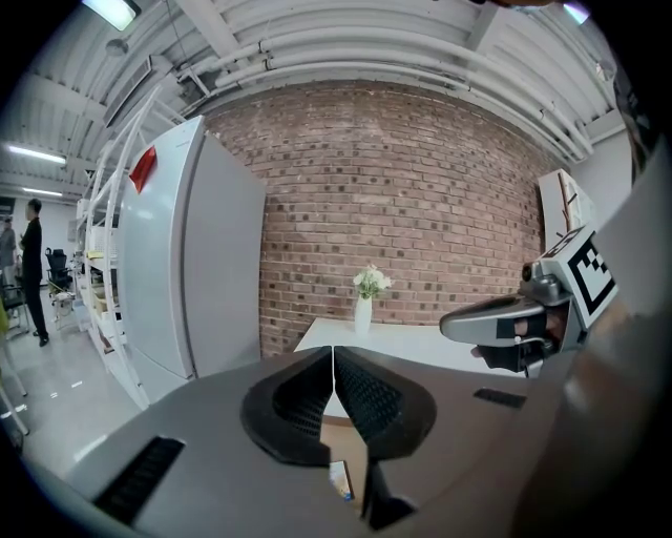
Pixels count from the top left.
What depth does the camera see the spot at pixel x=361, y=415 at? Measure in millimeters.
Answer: 73 millimeters
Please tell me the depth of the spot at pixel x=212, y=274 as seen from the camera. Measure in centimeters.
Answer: 50.4 centimeters
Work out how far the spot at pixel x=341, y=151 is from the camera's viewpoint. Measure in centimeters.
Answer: 83.7 centimeters
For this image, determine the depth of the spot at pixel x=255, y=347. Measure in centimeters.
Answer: 84.5 centimeters
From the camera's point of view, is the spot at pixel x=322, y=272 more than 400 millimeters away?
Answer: yes
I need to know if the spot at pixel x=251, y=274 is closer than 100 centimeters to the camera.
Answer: yes
